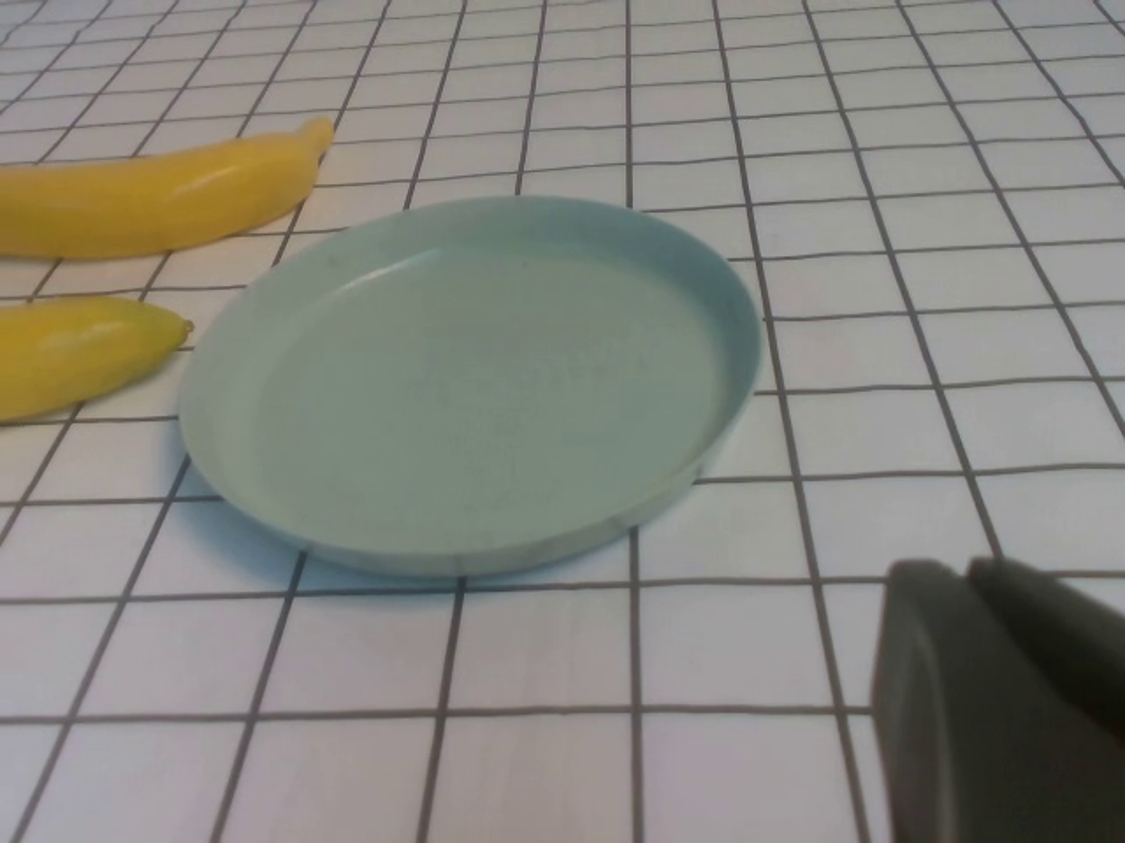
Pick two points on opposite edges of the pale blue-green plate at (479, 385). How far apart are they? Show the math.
Real size ≈ 18.6 cm
Edge pixels: (183, 387), (751, 387)
Size in pixels = 751 - 183 = 568 px
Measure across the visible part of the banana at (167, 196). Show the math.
Real size ≈ 3.8 cm
Edge pixels: (161, 157), (176, 249)
Size in pixels = √((176 - 161)² + (249 - 157)²) = 93 px
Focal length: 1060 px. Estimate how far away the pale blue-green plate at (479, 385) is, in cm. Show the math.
Distance from the camera = focal length × real size / size in pixels = 1060 × 18.6 / 568 = 34.7 cm
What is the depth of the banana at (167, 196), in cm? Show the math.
Distance from the camera = focal length × real size / size in pixels = 1060 × 3.8 / 93 = 43.3 cm
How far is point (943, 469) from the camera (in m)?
0.321
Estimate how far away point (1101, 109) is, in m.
0.484
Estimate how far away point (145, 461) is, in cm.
35.9
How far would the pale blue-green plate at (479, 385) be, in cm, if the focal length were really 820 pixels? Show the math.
Distance from the camera = focal length × real size / size in pixels = 820 × 18.6 / 568 = 26.9 cm
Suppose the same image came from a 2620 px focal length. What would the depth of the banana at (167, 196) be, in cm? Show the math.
Distance from the camera = focal length × real size / size in pixels = 2620 × 3.8 / 93 = 107.1 cm
